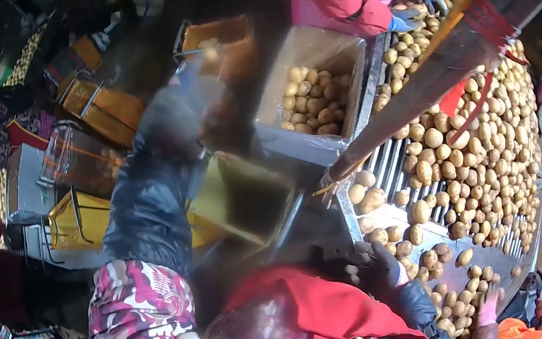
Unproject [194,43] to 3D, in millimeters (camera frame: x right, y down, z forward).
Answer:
(-344, -577, 882)

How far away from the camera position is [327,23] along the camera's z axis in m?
0.622

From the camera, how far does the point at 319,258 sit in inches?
47.68

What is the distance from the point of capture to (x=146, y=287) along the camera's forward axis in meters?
0.174

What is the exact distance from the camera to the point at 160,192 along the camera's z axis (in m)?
0.280

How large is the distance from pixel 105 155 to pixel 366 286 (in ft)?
4.793

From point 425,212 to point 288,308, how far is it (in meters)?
0.471

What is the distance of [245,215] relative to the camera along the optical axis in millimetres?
1260

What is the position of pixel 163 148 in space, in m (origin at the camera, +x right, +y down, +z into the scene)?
(-0.157, -0.032, 0.305)

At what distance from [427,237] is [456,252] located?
141 mm

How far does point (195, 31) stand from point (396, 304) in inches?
45.44

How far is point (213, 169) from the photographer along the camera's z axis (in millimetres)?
706

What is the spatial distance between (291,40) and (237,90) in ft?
0.944

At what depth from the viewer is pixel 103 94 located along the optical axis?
2.761 feet

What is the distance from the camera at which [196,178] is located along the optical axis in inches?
14.65

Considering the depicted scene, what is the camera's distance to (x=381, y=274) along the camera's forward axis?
1.198 feet

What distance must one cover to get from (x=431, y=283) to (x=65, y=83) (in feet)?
8.385

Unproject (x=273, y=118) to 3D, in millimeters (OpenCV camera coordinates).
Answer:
(10, -169, 748)
